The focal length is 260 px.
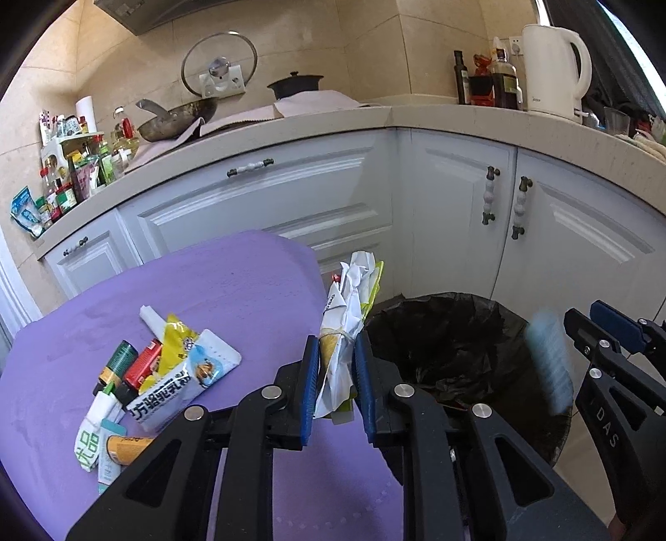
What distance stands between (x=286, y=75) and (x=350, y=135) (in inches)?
24.96

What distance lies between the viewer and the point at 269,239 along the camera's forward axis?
1.201 ft

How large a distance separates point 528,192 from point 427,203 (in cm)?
32.3

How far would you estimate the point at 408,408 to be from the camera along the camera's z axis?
0.07 m

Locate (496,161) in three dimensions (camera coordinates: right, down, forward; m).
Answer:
(0.296, -0.220, 0.367)

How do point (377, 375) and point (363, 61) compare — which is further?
point (363, 61)

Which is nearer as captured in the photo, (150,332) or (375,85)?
(150,332)

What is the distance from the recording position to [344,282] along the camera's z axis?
139mm

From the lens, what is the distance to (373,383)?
0.08 meters

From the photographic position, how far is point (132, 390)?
5.84 inches

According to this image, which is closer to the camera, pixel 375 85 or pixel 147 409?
pixel 147 409

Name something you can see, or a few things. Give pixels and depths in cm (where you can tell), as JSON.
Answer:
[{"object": "beige counter", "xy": [458, 121], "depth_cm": 38.7}, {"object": "purple table", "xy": [233, 291], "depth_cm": 26.2}, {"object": "black-lined trash bin", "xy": [454, 346], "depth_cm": 31.7}, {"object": "spice rack", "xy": [75, 175]}, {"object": "white kettle", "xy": [554, 71]}, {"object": "pan", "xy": [175, 121], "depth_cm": 54.8}]

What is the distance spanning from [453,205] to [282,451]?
1.918 ft

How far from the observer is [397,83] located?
656 millimetres

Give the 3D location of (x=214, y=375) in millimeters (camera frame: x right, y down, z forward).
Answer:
(-89, 70, 163)

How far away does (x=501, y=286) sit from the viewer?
46.5 centimetres

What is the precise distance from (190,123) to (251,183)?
34.6cm

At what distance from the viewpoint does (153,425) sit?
119 millimetres
